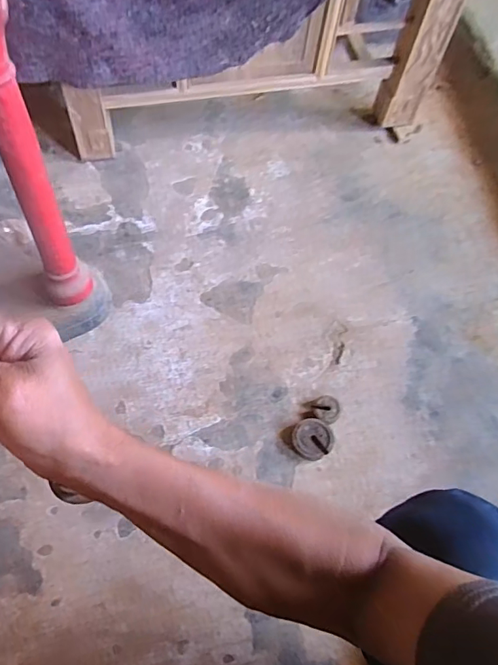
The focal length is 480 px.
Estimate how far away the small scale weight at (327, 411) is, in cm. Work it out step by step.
Opposite edges: (310, 408), (340, 408)
Physical size ≈ 5.2 cm
Apparent size = 340 - 310 = 30 px
Depth = focal length · physical size / apparent size = 480 · 5.2 / 30 = 83.2 cm
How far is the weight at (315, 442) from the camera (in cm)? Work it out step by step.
Opposite edges: (290, 439), (335, 439)
Physical size ≈ 7.6 cm
Apparent size = 335 - 290 = 45 px
Depth = focal length · physical size / apparent size = 480 · 7.6 / 45 = 81.1 cm
